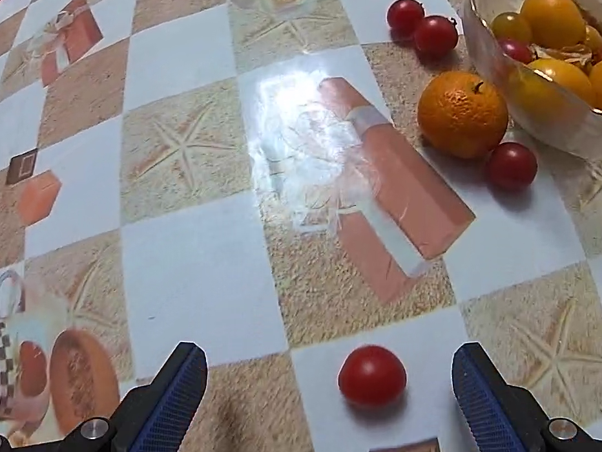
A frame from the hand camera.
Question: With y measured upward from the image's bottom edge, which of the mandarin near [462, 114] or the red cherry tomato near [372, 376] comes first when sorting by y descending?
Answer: the mandarin

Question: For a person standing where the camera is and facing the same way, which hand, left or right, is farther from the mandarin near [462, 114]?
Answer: left

